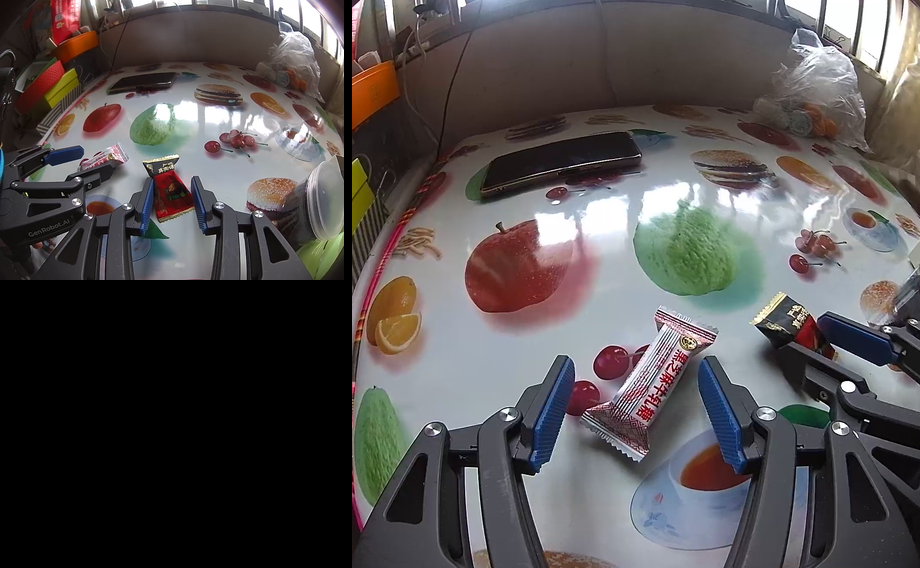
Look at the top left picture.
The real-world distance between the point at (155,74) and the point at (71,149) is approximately ten inches.
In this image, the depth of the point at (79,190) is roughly three inches.
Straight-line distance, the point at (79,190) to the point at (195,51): nineteen inches.
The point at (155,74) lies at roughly twelve inches from the camera.
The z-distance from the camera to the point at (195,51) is fourteen inches.
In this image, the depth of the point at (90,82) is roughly sixteen inches.
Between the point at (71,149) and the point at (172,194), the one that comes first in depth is the point at (172,194).
